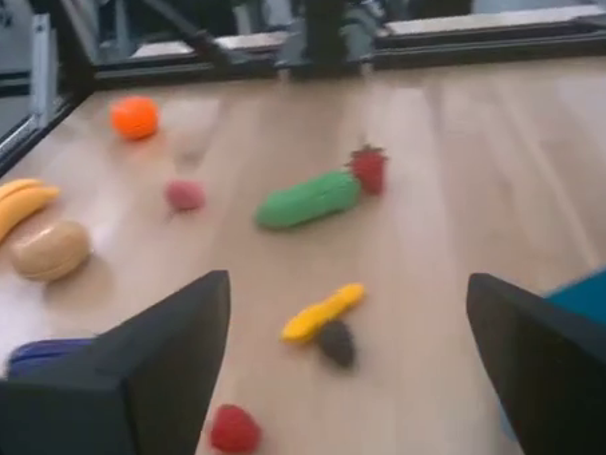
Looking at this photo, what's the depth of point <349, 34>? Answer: 57.8 cm
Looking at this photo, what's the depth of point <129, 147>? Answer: 50.7 cm
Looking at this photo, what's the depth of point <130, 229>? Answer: 39.1 cm
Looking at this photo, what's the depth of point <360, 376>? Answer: 25.6 cm
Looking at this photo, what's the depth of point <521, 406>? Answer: 8.5 cm
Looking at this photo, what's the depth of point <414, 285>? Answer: 30.1 cm
